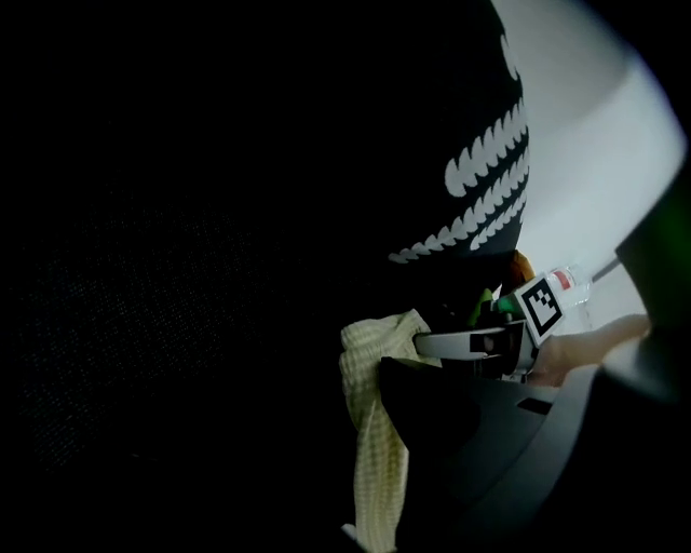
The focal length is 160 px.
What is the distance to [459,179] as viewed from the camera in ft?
0.42

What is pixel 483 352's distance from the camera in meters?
0.13
